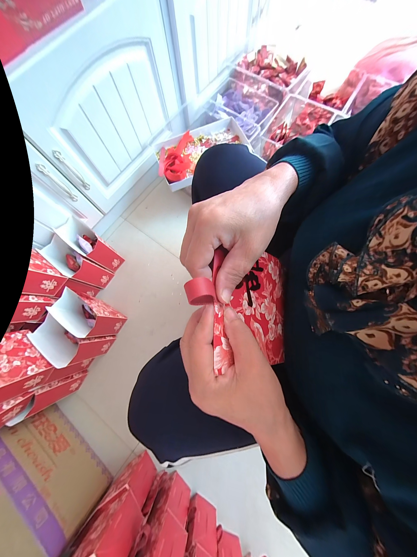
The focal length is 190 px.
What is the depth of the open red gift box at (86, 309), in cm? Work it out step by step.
Endpoints: (60, 296), (117, 334)
Physical span ≈ 22.1 cm
Span in the image = √((117 − 60)² + (334 − 296)²) = 69 px
Depth = focal length × physical span / span in the image = 190 × 22.1 / 69 = 60.9 cm
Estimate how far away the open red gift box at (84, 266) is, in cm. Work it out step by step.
Endpoints: (45, 246), (106, 287)
Physical span ≈ 25.8 cm
Span in the image = √((106 − 45)² + (287 − 246)²) = 73 px
Depth = focal length × physical span / span in the image = 190 × 25.8 / 73 = 67.2 cm
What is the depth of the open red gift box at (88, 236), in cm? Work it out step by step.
Endpoints: (64, 223), (116, 271)
Physical span ≈ 25.7 cm
Span in the image = √((116 − 64)² + (271 − 223)²) = 71 px
Depth = focal length × physical span / span in the image = 190 × 25.7 / 71 = 68.8 cm
